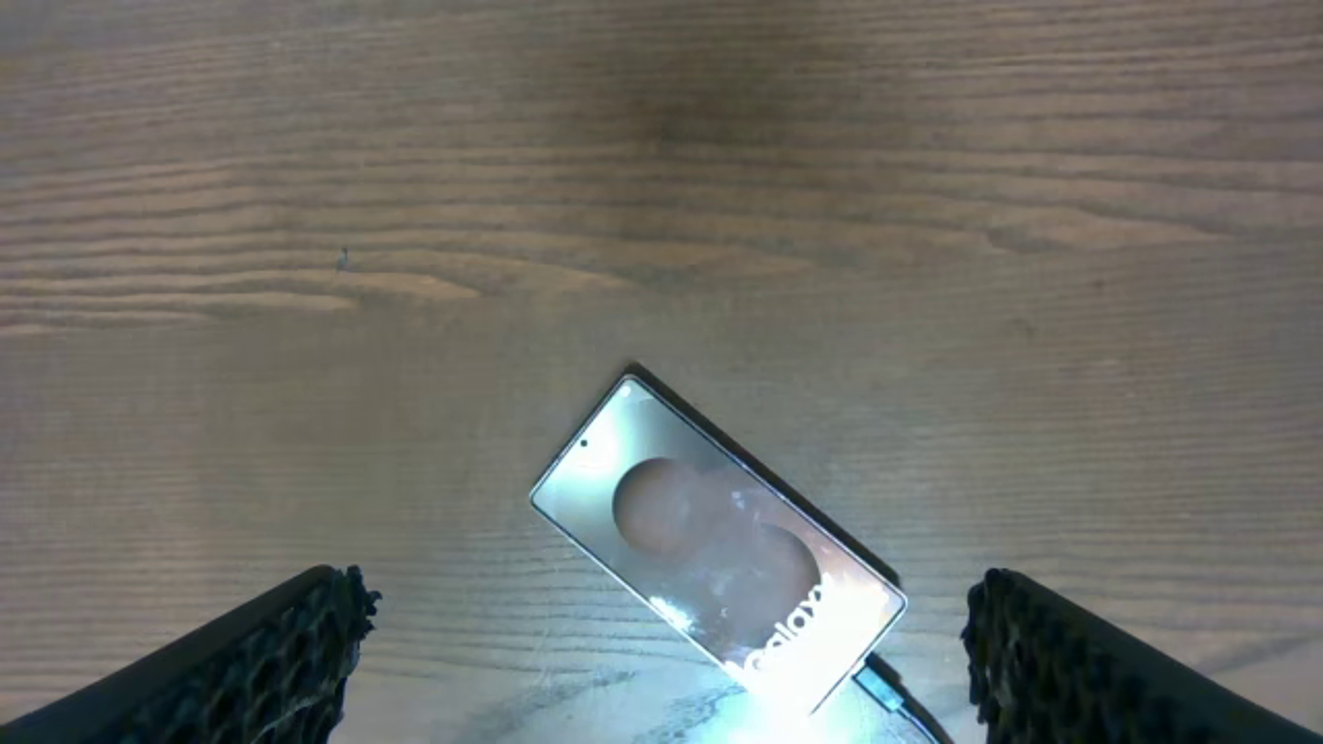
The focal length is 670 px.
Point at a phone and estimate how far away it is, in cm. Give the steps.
Location: (736, 567)
Endpoints: (579, 432), (859, 664)
Apparent span = √((859 − 579)² + (664 − 432)²) = 364 px
Actual span ≈ 16.2 cm
Distance = focal length × actual span ÷ apparent span = 670 × 16.2 ÷ 364 = 29.8 cm
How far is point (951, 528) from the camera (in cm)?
30.3
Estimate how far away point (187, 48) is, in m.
0.334
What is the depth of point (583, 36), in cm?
32.2
